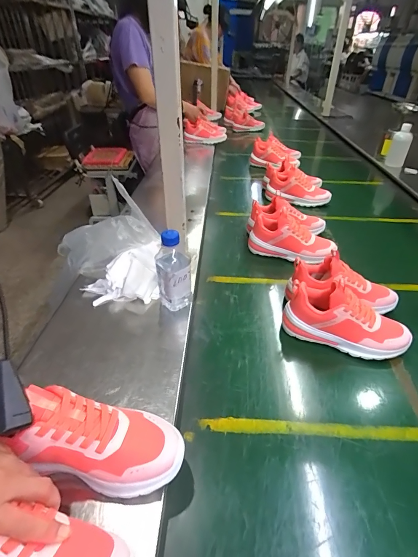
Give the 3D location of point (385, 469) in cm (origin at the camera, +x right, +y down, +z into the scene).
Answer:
(23.6, 25.5, 42.0)

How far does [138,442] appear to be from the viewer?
1.222ft

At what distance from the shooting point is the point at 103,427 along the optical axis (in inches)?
14.56

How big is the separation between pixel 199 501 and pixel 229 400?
0.139 m

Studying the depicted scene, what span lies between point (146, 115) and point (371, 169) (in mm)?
1080

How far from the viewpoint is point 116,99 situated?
152.5cm

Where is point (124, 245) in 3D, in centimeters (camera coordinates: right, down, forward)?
(-18.8, -7.6, 69.9)

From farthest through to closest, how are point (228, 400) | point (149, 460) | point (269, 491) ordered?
point (228, 400)
point (269, 491)
point (149, 460)

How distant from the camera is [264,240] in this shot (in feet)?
2.624

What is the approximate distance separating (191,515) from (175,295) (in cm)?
33.0

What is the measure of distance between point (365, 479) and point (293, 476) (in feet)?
0.310

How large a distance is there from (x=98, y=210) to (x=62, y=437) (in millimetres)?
2085

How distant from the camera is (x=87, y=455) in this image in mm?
353

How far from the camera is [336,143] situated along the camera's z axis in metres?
1.681

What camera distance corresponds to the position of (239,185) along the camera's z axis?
3.993 ft

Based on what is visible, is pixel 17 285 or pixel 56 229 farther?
pixel 56 229

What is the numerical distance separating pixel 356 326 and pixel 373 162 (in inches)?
46.44

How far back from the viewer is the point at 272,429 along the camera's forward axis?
46.7 cm

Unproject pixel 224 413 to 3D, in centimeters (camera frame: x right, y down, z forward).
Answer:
(2.4, 20.7, 48.6)

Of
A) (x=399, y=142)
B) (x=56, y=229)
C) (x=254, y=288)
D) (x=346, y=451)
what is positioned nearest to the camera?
(x=346, y=451)

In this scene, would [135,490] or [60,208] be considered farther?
[60,208]

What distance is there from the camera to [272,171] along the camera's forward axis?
3.540 feet

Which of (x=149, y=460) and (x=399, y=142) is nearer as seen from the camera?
(x=149, y=460)
